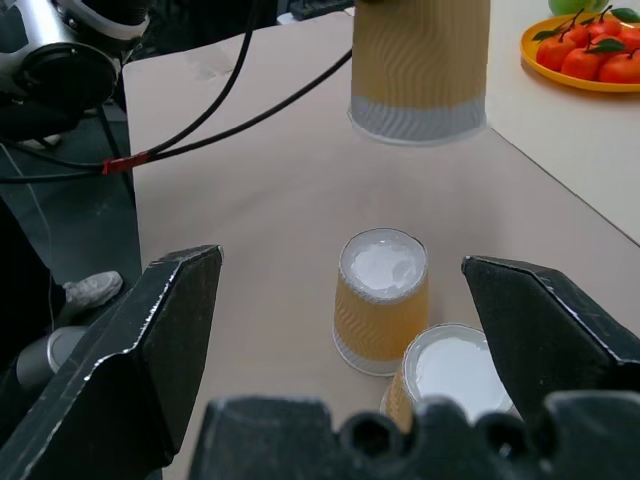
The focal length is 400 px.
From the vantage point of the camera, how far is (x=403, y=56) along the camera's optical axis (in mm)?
231

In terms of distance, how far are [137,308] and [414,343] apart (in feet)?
0.52

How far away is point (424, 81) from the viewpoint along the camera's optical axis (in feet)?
0.77

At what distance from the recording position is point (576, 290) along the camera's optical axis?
70mm

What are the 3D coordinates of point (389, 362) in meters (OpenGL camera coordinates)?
(0.049, -0.081, -0.255)

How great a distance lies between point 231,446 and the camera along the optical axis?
0.151 feet

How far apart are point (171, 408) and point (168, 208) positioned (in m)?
0.35

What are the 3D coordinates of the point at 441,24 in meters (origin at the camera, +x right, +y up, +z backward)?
(0.071, 0.119, -0.218)

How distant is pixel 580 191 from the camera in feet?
1.18

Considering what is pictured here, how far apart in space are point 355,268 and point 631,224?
0.861ft

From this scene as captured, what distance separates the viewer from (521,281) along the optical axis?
7.7 cm

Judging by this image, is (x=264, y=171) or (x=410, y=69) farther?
(x=264, y=171)

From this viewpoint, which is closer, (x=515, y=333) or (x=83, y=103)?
(x=515, y=333)

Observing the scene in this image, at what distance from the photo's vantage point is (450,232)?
34.2 cm

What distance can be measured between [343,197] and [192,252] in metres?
0.30

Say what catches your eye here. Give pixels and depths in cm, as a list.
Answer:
- held cup (420, 70): 23.3 cm

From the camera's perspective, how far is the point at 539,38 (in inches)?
19.81

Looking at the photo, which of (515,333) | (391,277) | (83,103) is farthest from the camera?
(83,103)
